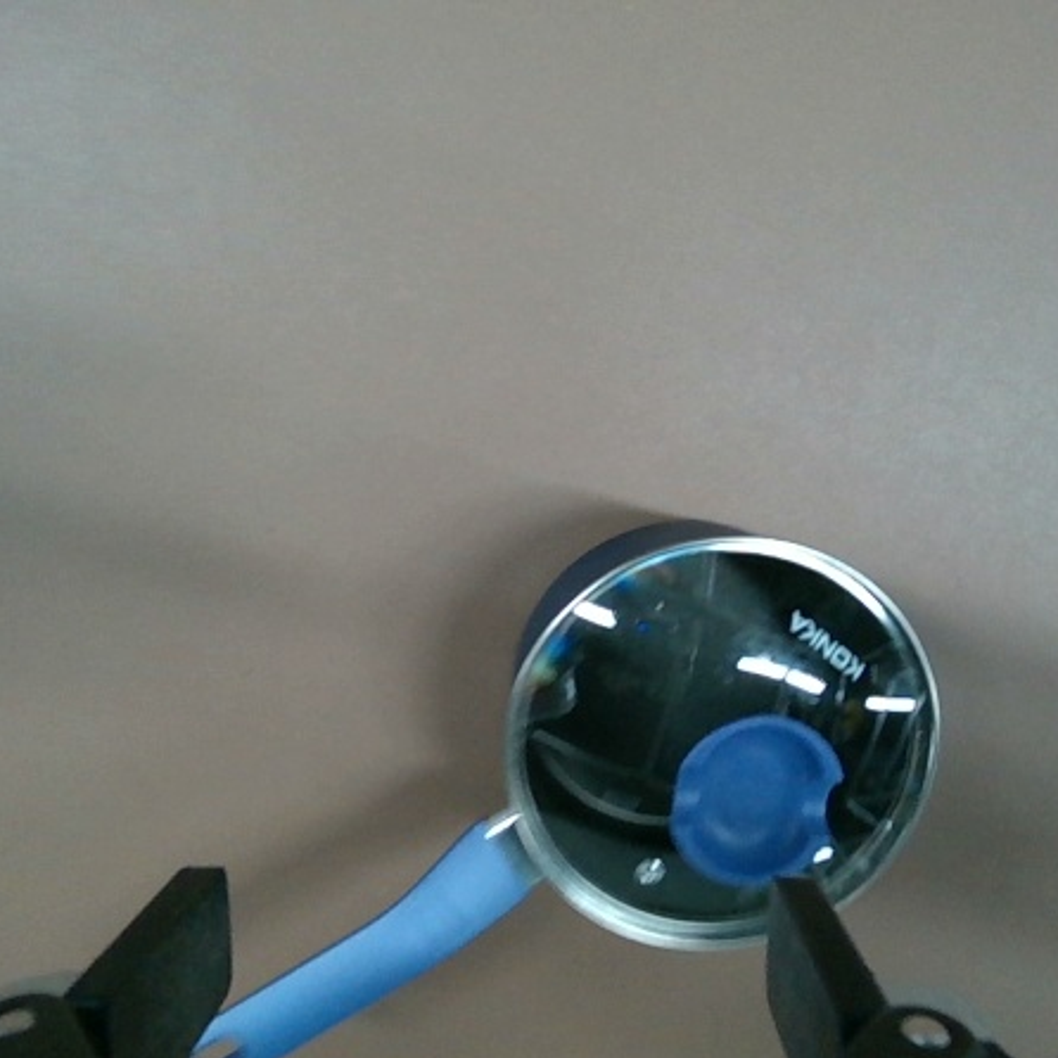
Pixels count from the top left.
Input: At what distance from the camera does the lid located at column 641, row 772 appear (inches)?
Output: Approximately 14.0 in.
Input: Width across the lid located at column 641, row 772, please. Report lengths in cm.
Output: Approximately 16.6 cm.
